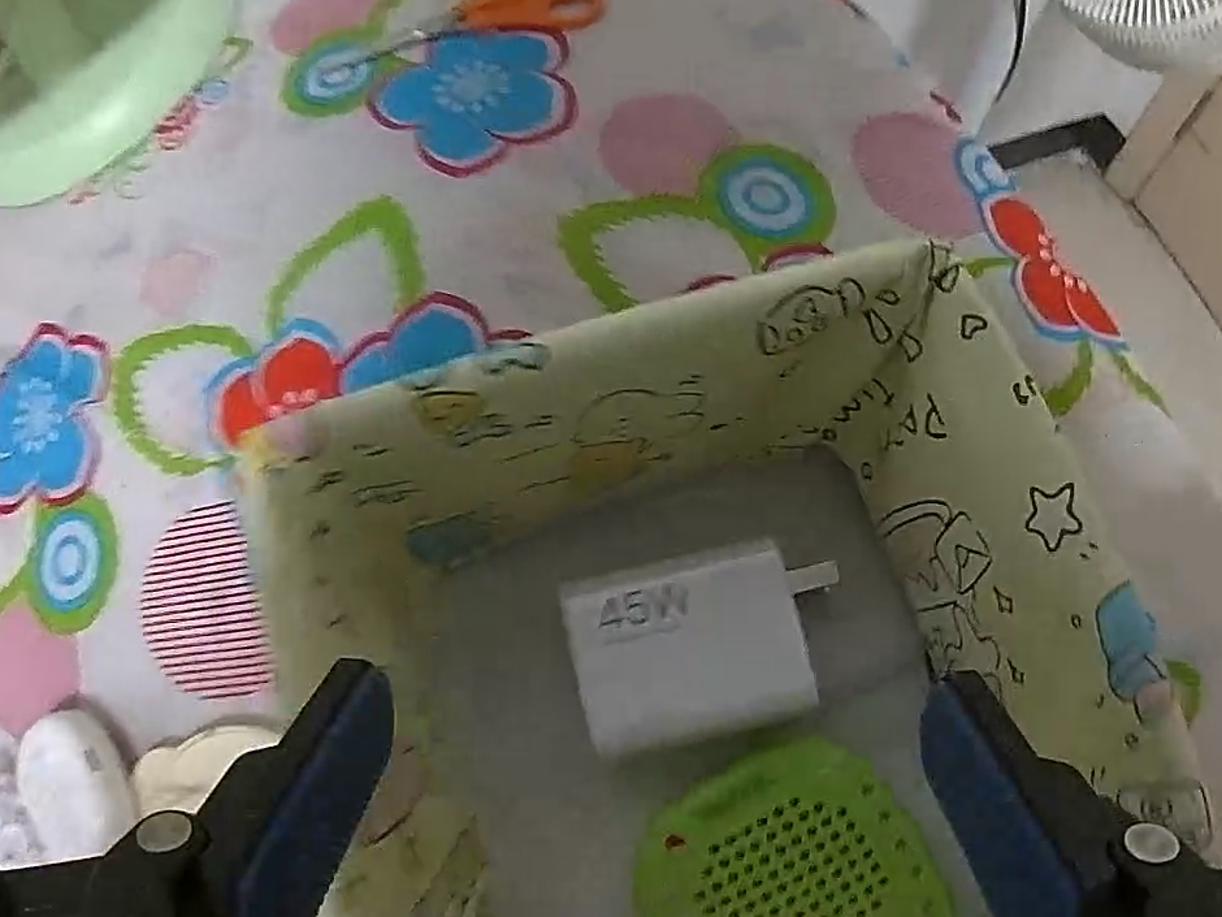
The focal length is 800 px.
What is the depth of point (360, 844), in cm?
12.1
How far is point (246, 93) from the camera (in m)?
0.300
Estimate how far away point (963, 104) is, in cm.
63.3
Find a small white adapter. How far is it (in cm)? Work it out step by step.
Position in the image: (689, 649)
Edges: (577, 673), (800, 623)
Span in the image = √((800 - 577)² + (673 - 623)²) = 229 px
True span ≈ 5.5 cm
Depth = focal length · true span / span in the image = 800 · 5.5 / 229 = 19.2 cm
